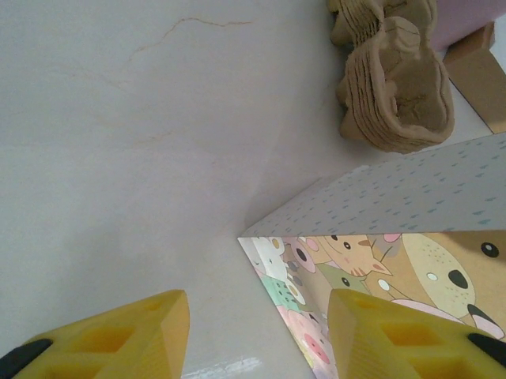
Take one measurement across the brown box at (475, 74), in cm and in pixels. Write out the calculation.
Physical size ≈ 13.7 cm
Edge pixels: (467, 36), (488, 127)
Apparent size = sqrt((488 - 467)^2 + (127 - 36)^2) = 93 px
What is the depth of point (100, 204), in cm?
21.9
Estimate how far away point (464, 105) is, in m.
0.445
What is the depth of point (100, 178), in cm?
22.2
